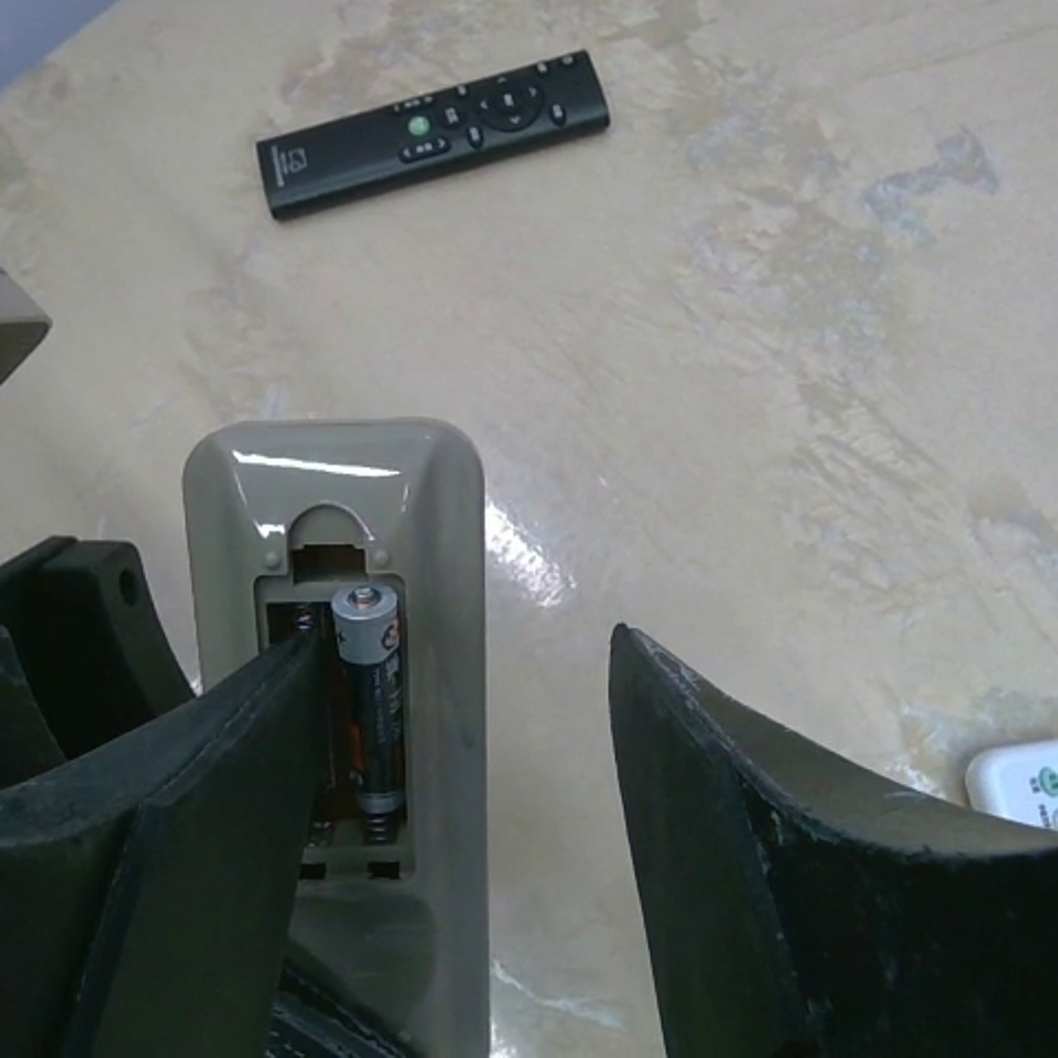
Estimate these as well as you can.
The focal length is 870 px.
**Along whichever side is longest, how long is the remote control at <530, 109>? In mm, please. Return JSON.**
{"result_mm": 149}

**Which would the camera see as farther away: the battery at <369, 607> or the remote control at <530, 109>? Return JSON.**
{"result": "remote control"}

